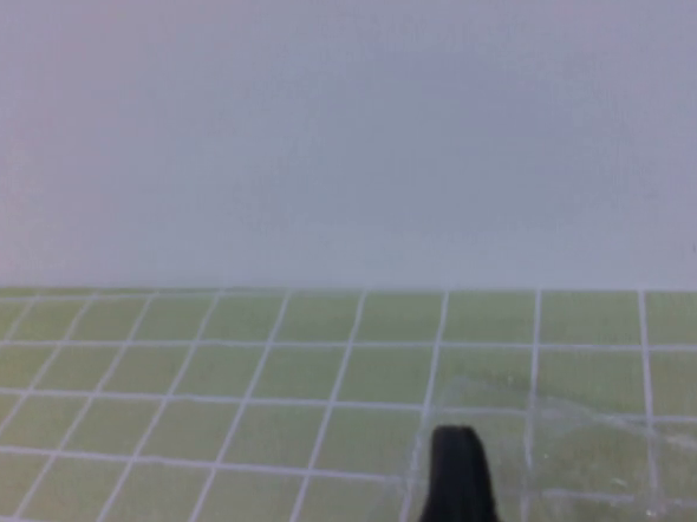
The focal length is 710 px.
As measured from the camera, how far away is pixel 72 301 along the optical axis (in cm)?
47.3

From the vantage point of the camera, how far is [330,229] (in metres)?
0.388

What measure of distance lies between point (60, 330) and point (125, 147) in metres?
0.136

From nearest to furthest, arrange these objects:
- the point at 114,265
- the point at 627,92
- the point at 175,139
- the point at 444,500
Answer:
the point at 444,500 → the point at 627,92 → the point at 175,139 → the point at 114,265

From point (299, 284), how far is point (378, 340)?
71mm

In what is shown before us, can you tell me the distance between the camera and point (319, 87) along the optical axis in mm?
324

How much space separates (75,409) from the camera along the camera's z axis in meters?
0.391

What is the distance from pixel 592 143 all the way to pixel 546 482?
0.141 m

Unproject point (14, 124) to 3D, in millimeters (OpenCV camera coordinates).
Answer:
(-182, -74, 397)

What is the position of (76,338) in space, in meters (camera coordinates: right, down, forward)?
(-0.167, 0.048, 0.440)

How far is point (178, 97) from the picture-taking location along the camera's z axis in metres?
0.351

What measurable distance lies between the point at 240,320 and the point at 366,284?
78 millimetres

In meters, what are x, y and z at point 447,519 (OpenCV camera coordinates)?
(0.012, 0.031, 0.085)

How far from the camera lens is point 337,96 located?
12.75 inches

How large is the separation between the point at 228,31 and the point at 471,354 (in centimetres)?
19.0

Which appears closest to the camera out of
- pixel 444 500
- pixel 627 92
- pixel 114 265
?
pixel 444 500

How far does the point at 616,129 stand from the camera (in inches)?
11.59

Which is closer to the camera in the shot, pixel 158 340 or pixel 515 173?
pixel 515 173

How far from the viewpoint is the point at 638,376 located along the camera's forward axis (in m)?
0.324

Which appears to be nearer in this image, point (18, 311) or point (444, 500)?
point (444, 500)

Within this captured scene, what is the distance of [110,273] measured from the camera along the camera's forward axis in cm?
46.8

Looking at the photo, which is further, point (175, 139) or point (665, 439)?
point (175, 139)

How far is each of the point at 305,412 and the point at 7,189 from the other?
23.7 centimetres
